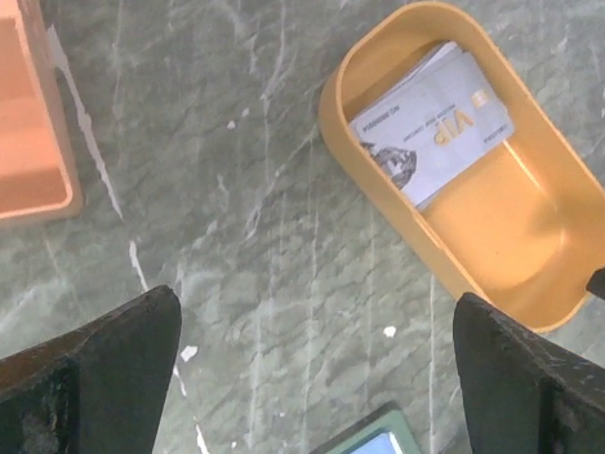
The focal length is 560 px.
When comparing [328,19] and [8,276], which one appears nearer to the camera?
[8,276]

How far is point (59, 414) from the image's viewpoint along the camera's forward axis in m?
0.087

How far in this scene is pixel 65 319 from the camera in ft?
0.907

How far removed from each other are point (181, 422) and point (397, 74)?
0.735ft

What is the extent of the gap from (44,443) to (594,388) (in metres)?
0.081

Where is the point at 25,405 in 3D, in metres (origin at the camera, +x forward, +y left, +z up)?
(0.078, 0.038, -0.024)

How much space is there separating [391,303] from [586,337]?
142 mm

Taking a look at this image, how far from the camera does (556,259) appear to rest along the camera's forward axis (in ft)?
1.125

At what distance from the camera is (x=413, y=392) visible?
1.049 feet

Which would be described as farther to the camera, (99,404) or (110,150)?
(110,150)

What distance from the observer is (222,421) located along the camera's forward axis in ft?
0.957

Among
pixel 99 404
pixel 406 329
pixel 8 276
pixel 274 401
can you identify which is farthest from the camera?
pixel 406 329

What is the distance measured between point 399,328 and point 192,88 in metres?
0.176

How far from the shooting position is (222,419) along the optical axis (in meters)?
0.292

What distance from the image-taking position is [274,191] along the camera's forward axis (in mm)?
307

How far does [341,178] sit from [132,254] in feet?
0.392

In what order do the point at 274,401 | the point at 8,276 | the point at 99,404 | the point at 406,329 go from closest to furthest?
the point at 99,404 → the point at 8,276 → the point at 274,401 → the point at 406,329

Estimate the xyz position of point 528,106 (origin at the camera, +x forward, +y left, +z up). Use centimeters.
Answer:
(31.1, -12.9, 6.9)

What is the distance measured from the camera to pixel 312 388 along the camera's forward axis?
0.305 metres

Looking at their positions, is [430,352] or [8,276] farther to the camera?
[430,352]

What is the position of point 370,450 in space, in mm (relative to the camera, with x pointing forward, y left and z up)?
(301, -38, -123)

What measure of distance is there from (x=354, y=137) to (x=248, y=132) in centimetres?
6.2

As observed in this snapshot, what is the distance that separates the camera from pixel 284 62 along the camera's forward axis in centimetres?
31.3
